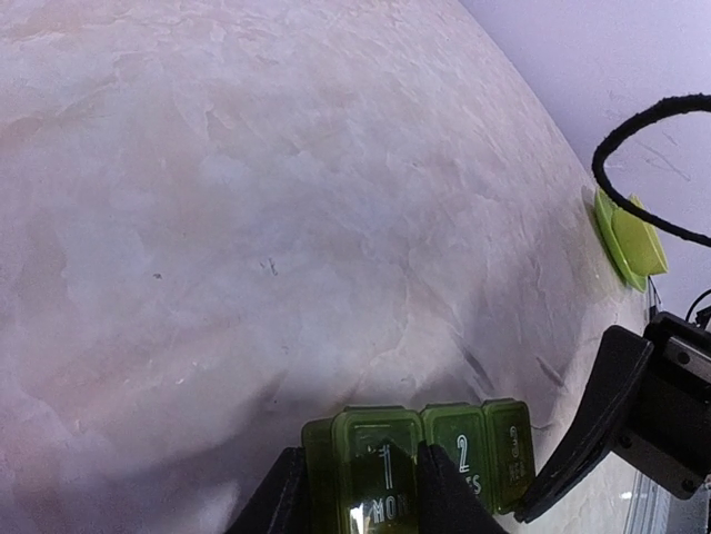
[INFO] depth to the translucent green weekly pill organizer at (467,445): 4.2 inches.
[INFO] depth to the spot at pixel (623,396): 4.3 inches.
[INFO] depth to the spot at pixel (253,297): 4.5 inches.
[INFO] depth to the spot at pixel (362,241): 6.0 inches.
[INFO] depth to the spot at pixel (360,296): 5.5 inches.
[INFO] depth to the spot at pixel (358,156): 6.8 inches.
